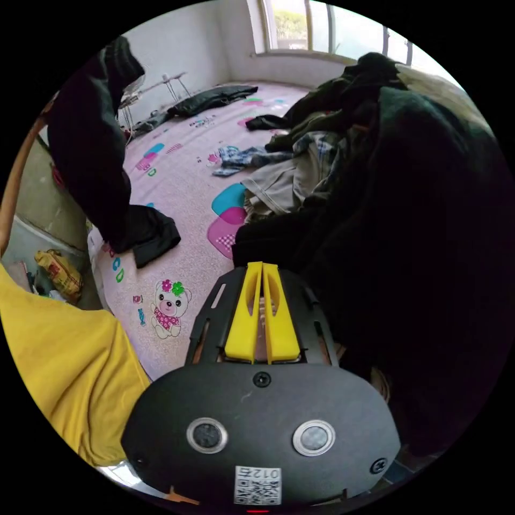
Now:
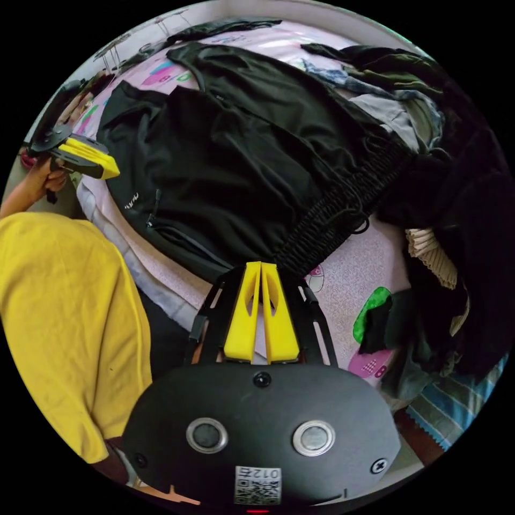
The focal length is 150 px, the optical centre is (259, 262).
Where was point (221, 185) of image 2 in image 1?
[145, 255]
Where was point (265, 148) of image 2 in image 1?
[168, 234]
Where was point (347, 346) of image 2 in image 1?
hidden
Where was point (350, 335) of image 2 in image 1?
hidden
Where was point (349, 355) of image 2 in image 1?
hidden
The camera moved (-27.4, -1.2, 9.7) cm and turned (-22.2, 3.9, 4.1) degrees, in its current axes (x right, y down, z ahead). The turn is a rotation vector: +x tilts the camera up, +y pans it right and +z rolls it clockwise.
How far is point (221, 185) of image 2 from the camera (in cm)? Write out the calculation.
Same point in image 1: (145, 255)
Lens distortion: too large to triangulate
Estimated depth ≈ 18.2 cm
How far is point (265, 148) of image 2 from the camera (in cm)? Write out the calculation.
Same point in image 1: (168, 234)
Lens distortion: too large to triangulate
Estimated depth ≈ 17.9 cm
